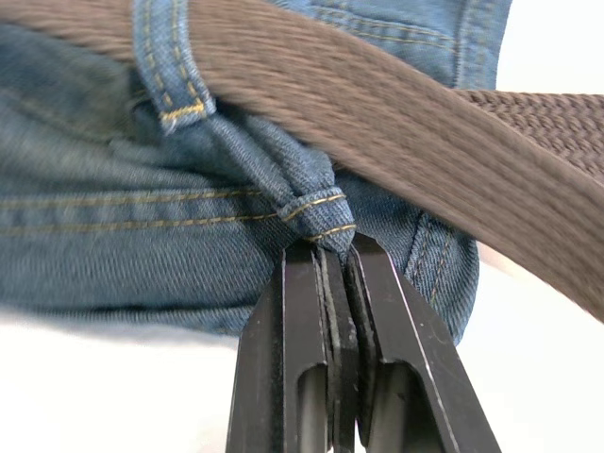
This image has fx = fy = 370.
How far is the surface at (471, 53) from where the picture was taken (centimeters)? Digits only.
13.5

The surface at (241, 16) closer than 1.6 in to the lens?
nope

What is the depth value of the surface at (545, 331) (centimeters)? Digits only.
10.5

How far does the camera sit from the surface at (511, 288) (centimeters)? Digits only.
10.6

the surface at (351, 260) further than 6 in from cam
nope

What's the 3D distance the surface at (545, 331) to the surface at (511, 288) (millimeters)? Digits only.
16

